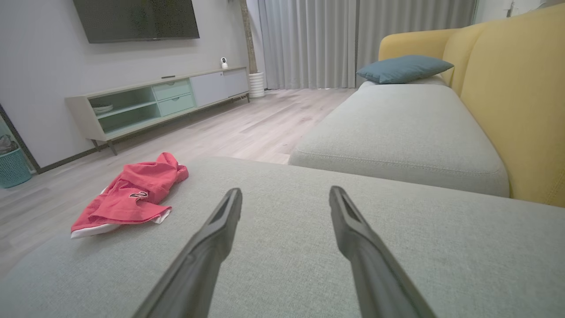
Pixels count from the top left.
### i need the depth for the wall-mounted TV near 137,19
2.03 m

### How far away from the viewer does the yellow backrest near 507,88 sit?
0.61 m

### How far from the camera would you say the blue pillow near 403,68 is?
1.42 m

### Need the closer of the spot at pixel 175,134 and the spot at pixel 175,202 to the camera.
The spot at pixel 175,202

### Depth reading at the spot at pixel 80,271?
0.30 m

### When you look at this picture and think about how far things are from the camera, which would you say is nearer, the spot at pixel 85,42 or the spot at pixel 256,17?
The spot at pixel 85,42

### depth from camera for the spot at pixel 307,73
3.78 m

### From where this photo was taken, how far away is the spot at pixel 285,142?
1.68 m

